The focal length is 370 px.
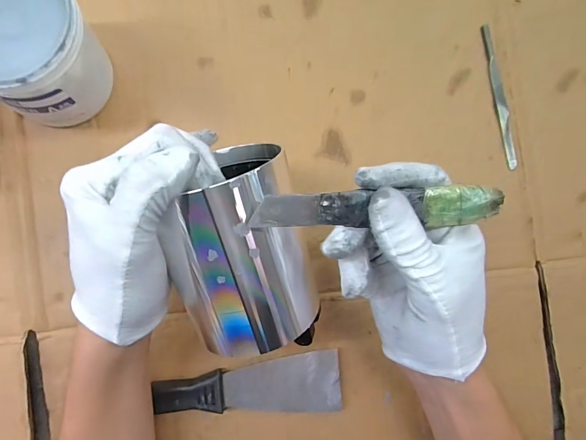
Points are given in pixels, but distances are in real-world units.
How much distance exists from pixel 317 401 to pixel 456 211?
7.23 inches

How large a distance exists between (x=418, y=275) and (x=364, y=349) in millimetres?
137

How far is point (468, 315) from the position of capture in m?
0.202

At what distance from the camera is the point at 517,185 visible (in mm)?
312

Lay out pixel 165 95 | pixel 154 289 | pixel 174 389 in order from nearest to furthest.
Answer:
1. pixel 154 289
2. pixel 174 389
3. pixel 165 95

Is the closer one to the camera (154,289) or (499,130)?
(154,289)

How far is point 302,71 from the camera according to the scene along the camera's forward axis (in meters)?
0.313

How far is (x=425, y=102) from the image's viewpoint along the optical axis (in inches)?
12.48

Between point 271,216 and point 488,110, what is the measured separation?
0.779ft

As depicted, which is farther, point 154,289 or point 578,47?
point 578,47

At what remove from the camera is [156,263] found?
19.0 centimetres

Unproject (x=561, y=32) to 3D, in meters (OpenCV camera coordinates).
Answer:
(0.235, -0.163, 0.333)

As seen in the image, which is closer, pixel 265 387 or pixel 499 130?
pixel 265 387

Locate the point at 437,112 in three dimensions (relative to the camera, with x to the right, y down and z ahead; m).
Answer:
(0.122, -0.090, 0.316)

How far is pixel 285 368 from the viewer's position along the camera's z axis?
0.939 feet

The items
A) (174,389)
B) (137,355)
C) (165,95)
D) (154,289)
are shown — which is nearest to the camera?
(154,289)

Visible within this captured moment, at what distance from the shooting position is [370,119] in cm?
31.4

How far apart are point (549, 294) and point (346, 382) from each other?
0.185 metres

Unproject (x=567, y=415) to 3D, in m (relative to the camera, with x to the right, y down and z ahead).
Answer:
(0.230, 0.163, 0.299)

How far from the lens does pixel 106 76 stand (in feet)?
0.959

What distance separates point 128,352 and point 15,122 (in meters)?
0.209

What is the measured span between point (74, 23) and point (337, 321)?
27.1cm

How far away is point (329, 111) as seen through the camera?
0.313m
